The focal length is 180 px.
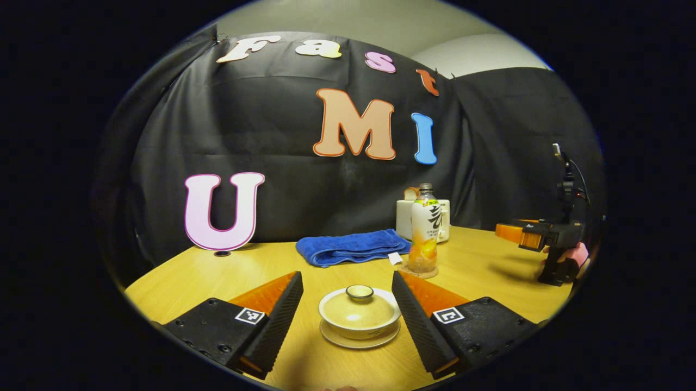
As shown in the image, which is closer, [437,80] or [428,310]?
[428,310]

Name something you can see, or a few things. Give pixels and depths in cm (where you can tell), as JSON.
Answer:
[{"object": "water bottle", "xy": [424, 227]}, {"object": "tabletop", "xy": [261, 266], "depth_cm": 37.6}, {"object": "coaster", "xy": [416, 271], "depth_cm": 33.2}, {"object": "teacup", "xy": [359, 314]}]

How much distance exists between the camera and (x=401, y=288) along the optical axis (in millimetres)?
112

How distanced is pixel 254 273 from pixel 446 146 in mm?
1209

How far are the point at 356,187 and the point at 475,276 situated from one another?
23.10 inches

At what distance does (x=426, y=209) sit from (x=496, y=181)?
1047 mm

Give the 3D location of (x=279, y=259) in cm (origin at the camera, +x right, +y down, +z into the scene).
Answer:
(-19.9, 19.9, 43.6)

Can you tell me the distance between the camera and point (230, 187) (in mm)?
548

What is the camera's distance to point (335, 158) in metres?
0.703

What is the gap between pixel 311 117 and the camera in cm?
65.0

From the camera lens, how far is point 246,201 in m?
0.563

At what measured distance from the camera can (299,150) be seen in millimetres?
643

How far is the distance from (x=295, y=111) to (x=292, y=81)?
0.198 m

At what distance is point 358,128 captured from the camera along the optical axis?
2.381ft

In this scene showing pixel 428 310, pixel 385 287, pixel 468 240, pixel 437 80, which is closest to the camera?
pixel 428 310

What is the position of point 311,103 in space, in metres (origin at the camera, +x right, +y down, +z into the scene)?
(-0.170, -0.467, 0.646)

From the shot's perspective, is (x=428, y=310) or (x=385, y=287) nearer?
(x=428, y=310)

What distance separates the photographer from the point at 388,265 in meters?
0.391
